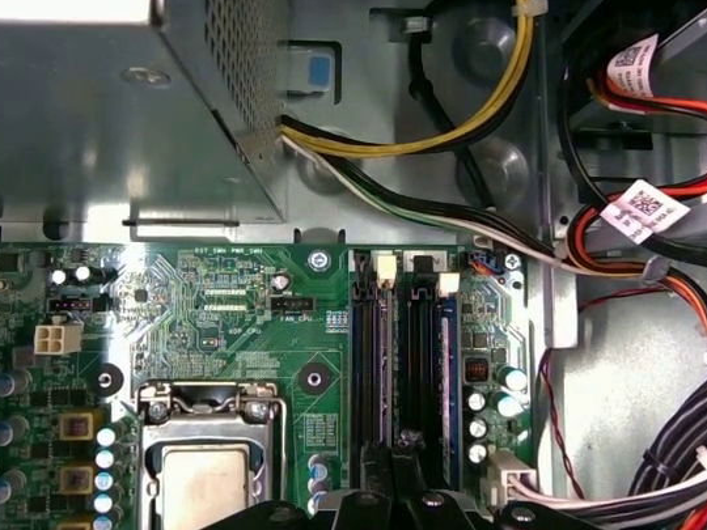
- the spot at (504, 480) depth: 16.8 centimetres
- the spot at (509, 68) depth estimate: 14.2 centimetres
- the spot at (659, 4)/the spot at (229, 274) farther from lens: the spot at (229, 274)
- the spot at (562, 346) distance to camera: 20.0 centimetres
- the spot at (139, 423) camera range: 18.3 centimetres
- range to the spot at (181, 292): 19.0 centimetres
